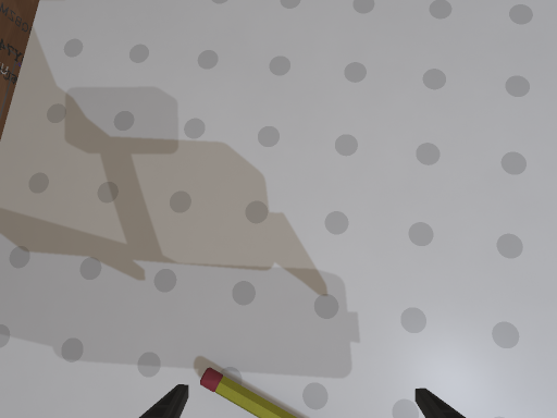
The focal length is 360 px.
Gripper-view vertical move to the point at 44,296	up
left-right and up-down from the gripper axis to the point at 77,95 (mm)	147 left / 146 up
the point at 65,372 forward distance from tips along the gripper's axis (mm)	63
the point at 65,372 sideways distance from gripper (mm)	136 left
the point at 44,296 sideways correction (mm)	155 left
